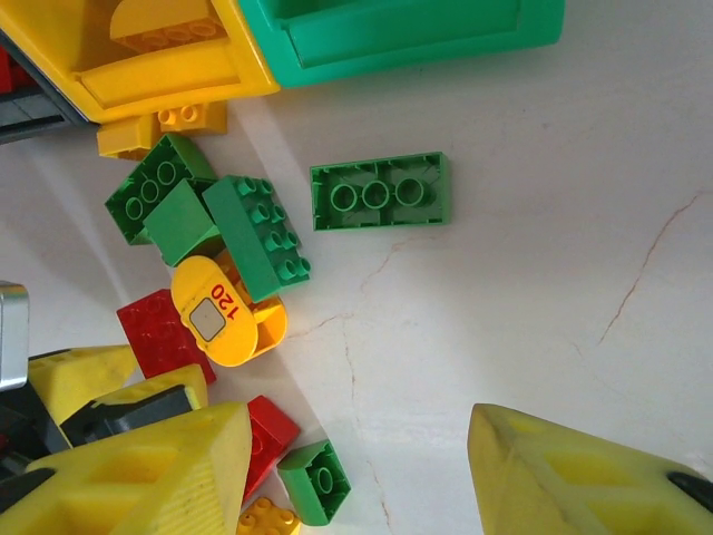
Q1. Is the upturned green brick at (380, 192) more distant from the camera than 30 cm? Answer yes or no.
A1. No.

Q2. What's the distance to the surface at (337, 519) from the camera position? Measure in centimetres.
A2. 25 cm.

Q3. Distance of the green bin at (401, 33) from the lens? Measure in centimetres.
A3. 17 cm.

Q4. Please tell me whether the surface at (45, 60) or the surface at (71, 292) is farther from the camera.
A4. The surface at (71, 292).

